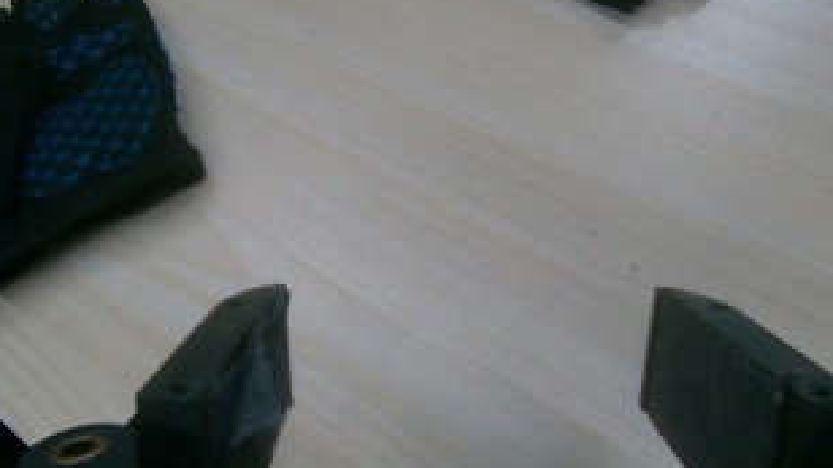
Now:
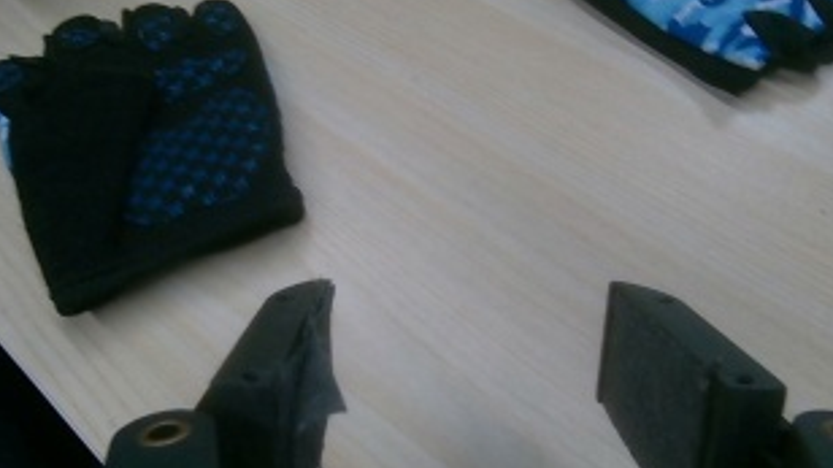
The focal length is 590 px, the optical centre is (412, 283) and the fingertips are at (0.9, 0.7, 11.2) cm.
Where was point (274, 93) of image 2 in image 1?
[166, 57]
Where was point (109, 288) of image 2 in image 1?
[5, 260]
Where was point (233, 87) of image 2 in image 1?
[125, 57]
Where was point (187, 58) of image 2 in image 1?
[79, 34]
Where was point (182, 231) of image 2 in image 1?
[78, 199]
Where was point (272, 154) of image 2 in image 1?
[165, 116]
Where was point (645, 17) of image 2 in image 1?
out of view
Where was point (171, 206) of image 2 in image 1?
[67, 177]
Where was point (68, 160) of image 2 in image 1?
out of view
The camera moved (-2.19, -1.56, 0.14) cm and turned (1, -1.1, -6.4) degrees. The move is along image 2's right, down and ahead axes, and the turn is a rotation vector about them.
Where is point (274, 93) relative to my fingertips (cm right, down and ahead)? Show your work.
Same point in image 1: (166, 57)
Lens distortion: small
Corrected for the turn = (166, 57) rotated by (-1, 1.1, 6.4) degrees = (206, 45)
Shift in x = 206 - 274 = -68 px
Pixels from centre = 206 - 412 = -206 px
Depth = (focal length * move right - pixels from centre * move ahead) / shift = (590 * (-2.19) - (-206) * 0.14) / (-68) = (-1292.1 - (-28.84)) / (-68) = -1263.26 / (-68) = 18.6 cm
Right of the camera = (x - centre x) * depth / focal length = (274 - 412) * 18.6 / 590 = -4.4 cm
Down from the camera = (y - centre y) * depth / focal length = (93 - 283) * 18.6 / 590 = -6.0 cm
Offset = (right, down, depth) - fingertips = (-4.4, -6.0, 18.6) - (0.9, 0.7, 11.2) = (-5.3, -6.7, 7.4) cm
Would closing now pinch that exact spot? no
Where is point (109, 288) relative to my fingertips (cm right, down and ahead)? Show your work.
Same point in image 1: (5, 260)
Lens distortion: small
Corrected for the turn = (5, 260) rotated by (-1, 1.1, 6.4) degrees = (26, 227)
Shift in x = 26 - 109 = -83 px
Pixels from centre = 26 - 412 = -386 px
Depth = (focal length * move right - pixels from centre * move ahead) / shift = (590 * (-2.19) - (-386) * 0.14) / (-83) = (-1292.1 - (-54.04)) / (-83) = -1238.06 / (-83) = 14.9 cm
Right of the camera = (x - centre x) * depth / focal length = (109 - 412) * 14.9 / 590 = -7.7 cm
Down from the camera = (y - centre y) * depth / focal length = (288 - 283) * 14.9 / 590 = 0.1 cm
Offset = (right, down, depth) - fingertips = (-7.7, 0.1, 14.9) - (0.9, 0.7, 11.2) = (-8.6, -0.6, 3.7) cm
Would closing now pinch that exact spot? no
